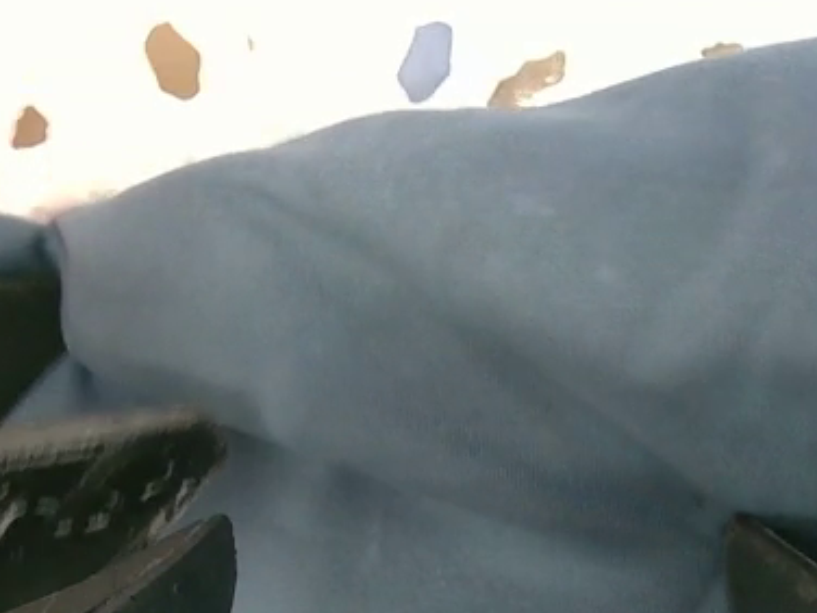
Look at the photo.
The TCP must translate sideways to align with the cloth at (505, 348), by 4 mm to the right.
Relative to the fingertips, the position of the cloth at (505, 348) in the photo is higher.
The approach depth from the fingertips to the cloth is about 21 mm.
